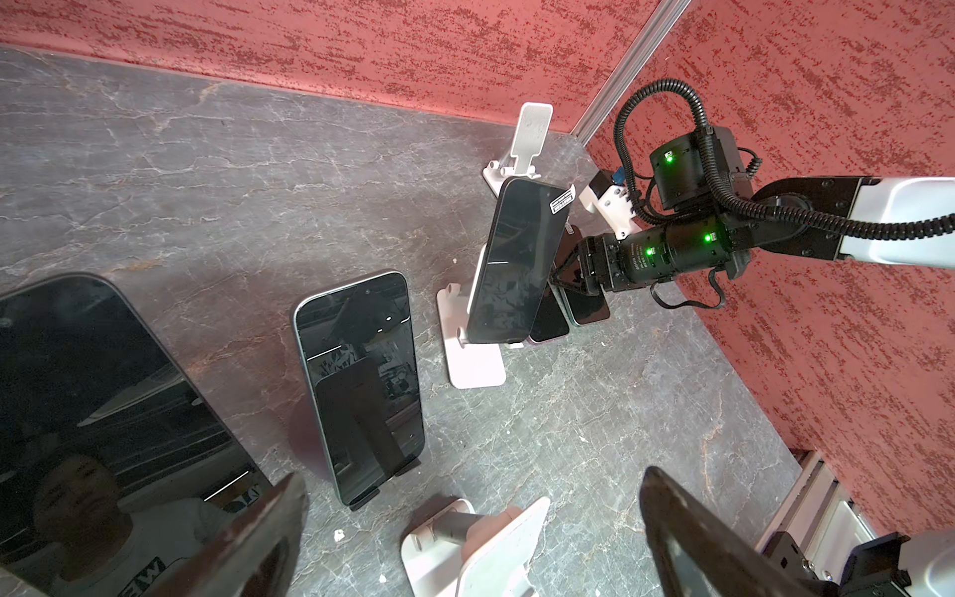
### Moving forward 49 cm along where it's aimed, does the hand stay short of the white phone stand at 473,362?
No

### Moving forward 2 cm along where it's aimed, does the hand stay short of the empty white stand at 475,547?
Yes

### Moving forward 6.9 cm along where it's aimed, does the hand stay short of the large dark phone at 103,413?
No

### Could you tell me the side and height adjustment to line the gripper up with the empty white stand at 475,547? Measure in cm. Number only. Use signs: + is right and down.
(0.1, 10.2)

### How far do I need to slide sideways to line up with the large dark phone at 103,413? Measure in cm. Number only. Positive means right.
-14.5

